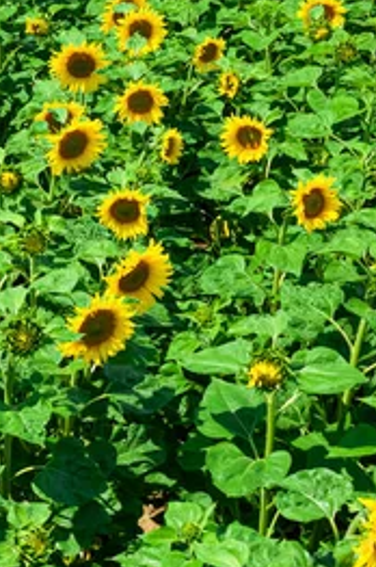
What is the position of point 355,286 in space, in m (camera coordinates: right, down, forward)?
(0.58, 0.01, 3.86)

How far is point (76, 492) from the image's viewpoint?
2814 millimetres

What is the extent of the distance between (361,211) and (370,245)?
29cm

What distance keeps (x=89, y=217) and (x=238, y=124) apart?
0.92m

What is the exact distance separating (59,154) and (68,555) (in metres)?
1.67

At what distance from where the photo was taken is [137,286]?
3364mm

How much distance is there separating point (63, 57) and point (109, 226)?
117 cm

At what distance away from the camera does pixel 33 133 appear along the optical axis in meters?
4.35

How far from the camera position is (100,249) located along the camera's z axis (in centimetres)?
327

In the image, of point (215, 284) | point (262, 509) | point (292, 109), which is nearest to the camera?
point (262, 509)

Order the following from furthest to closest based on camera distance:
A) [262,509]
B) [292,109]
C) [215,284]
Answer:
[292,109], [215,284], [262,509]

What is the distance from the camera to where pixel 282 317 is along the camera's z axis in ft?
9.96

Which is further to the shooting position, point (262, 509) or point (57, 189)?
point (57, 189)

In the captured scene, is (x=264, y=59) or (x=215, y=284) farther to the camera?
(x=264, y=59)

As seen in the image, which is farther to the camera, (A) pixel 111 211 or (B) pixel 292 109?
(B) pixel 292 109

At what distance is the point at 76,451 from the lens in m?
2.96

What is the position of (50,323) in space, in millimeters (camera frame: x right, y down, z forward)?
(-369, 107, 2895)

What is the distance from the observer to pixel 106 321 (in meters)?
3.02

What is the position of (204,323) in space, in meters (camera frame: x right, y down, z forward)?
(0.05, 0.13, 3.43)

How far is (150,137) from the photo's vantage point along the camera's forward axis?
4631 mm

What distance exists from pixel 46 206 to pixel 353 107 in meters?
1.30

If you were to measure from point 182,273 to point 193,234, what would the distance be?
0.88 m

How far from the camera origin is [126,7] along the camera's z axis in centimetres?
518
